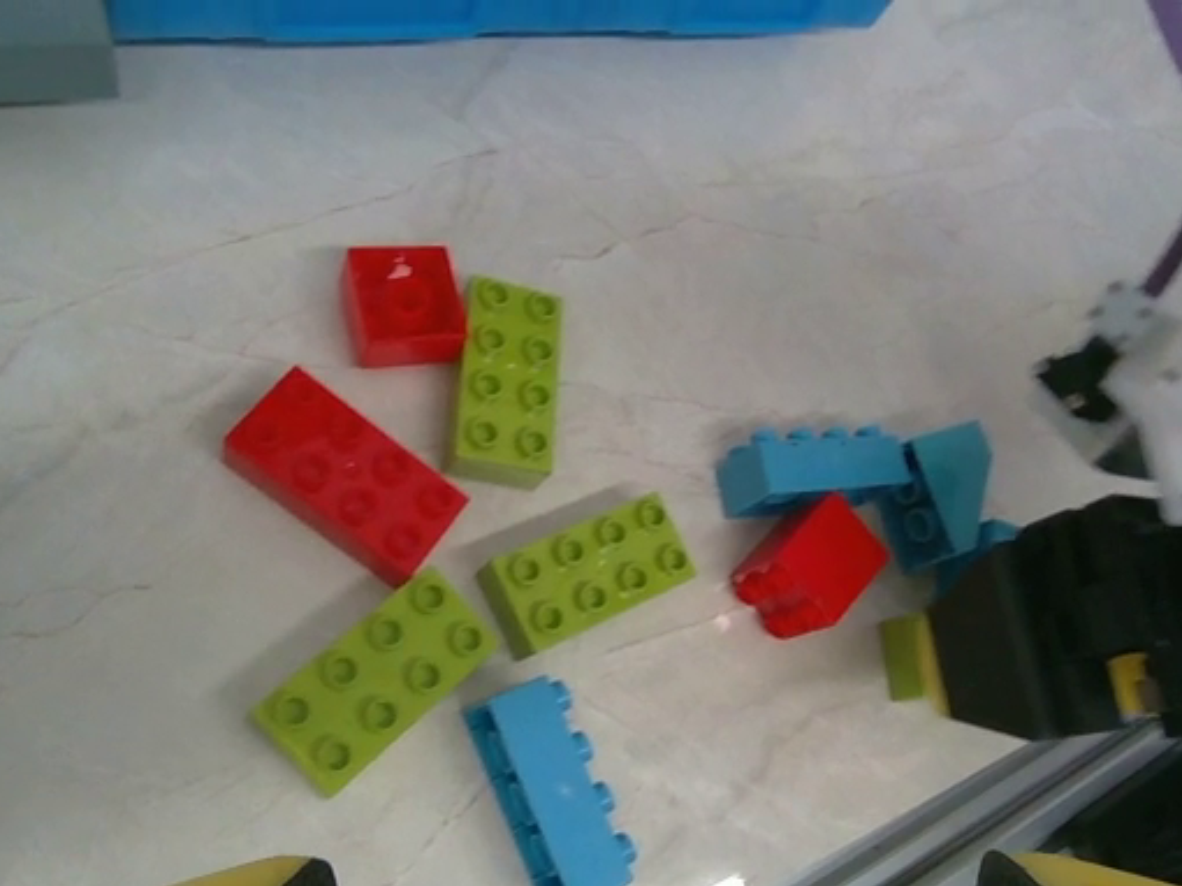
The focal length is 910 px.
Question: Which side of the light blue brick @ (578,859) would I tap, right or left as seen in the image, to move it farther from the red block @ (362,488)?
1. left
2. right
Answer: 1

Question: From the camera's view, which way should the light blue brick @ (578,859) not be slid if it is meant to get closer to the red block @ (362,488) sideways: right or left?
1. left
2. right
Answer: 2

